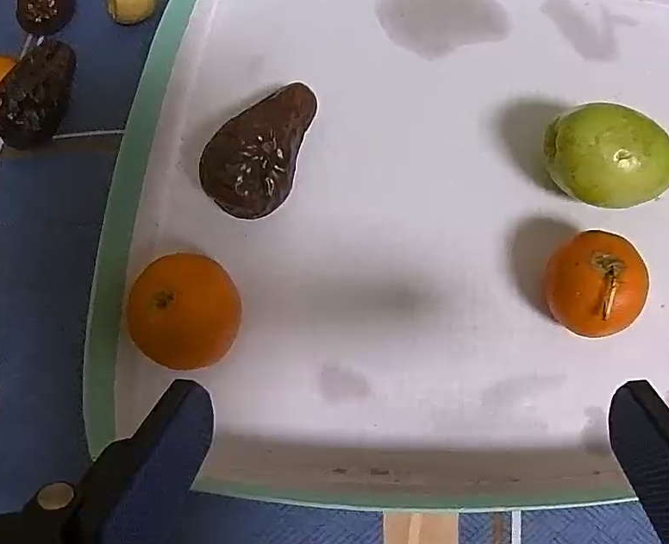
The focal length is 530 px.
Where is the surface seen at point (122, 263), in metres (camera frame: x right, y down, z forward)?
(-0.076, -0.002, 0.179)

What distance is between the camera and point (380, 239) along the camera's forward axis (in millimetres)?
189

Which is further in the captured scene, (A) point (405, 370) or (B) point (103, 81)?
(B) point (103, 81)

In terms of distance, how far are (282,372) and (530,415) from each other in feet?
0.28

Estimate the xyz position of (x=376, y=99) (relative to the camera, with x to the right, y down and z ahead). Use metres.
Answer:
(0.016, -0.069, 0.205)

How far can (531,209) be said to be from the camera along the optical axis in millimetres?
186

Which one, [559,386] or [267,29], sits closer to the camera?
[559,386]

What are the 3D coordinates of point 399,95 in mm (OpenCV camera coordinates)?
(25, -71, 204)

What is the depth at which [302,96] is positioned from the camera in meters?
0.19

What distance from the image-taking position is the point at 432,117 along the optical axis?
200 mm

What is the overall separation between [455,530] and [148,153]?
0.581ft

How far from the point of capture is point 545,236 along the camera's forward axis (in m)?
0.18

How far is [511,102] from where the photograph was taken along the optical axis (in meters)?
0.20

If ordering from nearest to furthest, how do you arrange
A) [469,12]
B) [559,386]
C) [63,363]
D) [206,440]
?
[206,440] < [559,386] < [63,363] < [469,12]

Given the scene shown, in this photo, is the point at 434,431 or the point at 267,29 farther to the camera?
the point at 267,29

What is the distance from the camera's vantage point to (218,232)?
197mm

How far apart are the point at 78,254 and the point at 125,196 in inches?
1.67

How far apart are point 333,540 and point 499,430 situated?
69mm

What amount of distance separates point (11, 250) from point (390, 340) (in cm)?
17.1

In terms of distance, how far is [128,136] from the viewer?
18.2 centimetres

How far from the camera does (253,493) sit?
5.74 inches

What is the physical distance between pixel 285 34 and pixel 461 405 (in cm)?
17.1

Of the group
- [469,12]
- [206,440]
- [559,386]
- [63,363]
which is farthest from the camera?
[469,12]
